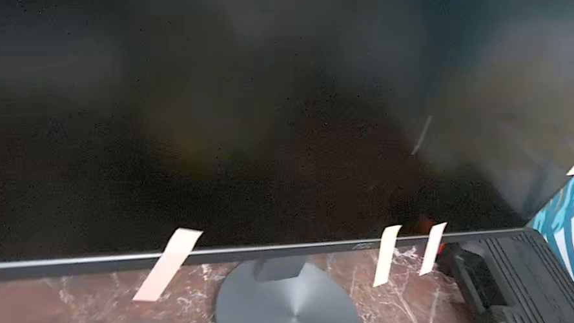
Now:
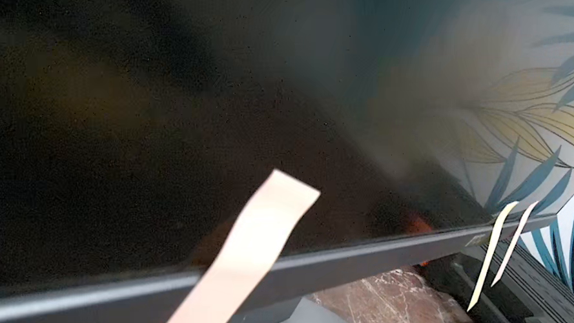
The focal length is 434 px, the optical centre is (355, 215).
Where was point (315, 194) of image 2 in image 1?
[201, 233]
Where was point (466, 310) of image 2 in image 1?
[461, 292]
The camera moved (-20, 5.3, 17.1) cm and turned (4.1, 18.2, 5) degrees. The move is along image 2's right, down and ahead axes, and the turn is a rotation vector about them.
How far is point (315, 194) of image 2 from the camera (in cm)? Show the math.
Match in image 1: (201, 233)
Lens distortion: small
With the camera's turn undone = (201, 233) rotated by (-4.1, -18.2, -5) degrees = (22, 294)
Disparity in x = 22 - 315 = -293 px
Pixels from centre = 22 - 355 = -333 px
Depth = (focal length · move right - pixels from centre · move ahead) / disparity = (434 · (-20) - (-333) · 17.1) / (-293) = (-8680 - (-5694.3)) / (-293) = -2985.7 / (-293) = 10.2 cm
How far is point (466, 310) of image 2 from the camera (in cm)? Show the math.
Match in image 1: (461, 292)
Lens distortion: small, but non-square pixels can throw off triangulation
Depth ≈ 62.4 cm
